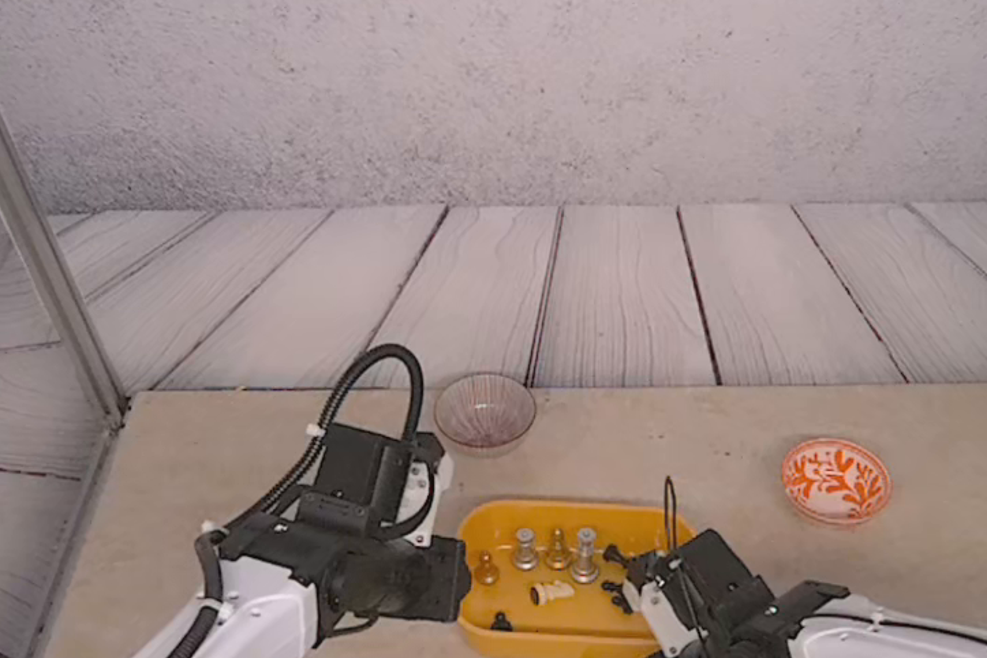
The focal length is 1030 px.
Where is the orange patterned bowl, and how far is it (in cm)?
(836, 481), 112.5 cm
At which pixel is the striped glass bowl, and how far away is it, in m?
(479, 411), 1.185 m
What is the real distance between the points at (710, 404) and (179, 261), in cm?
62.8
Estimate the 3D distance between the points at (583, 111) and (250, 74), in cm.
31.8
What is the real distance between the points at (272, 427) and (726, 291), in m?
0.553
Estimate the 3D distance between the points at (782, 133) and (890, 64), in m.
0.113
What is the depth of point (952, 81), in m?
0.981
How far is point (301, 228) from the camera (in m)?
1.104
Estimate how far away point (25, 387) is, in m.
1.092
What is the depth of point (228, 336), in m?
1.208
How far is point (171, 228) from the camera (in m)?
1.100
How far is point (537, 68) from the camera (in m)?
0.973
